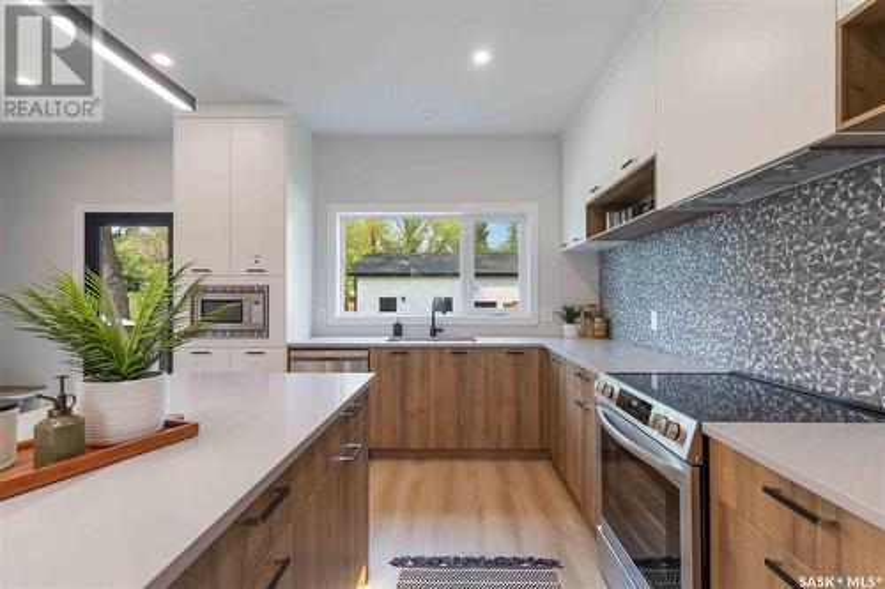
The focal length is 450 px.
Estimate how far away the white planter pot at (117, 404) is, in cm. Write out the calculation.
Endpoints: (77, 408), (167, 408)
Actual span: about 20.1 cm
Span in pixels = 167 - 77 = 90 px
Depth = focal length * actual span / span in pixels = 450 * 20.1 / 90 = 100.5 cm
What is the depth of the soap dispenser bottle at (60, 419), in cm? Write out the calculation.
Endpoints: (58, 375), (60, 462)
Actual span: about 17.2 cm
Span in pixels = sqrt((60 - 58)^2 + (462 - 375)^2) = 87 px
Depth = focal length * actual span / span in pixels = 450 * 17.2 / 87 = 89.0 cm
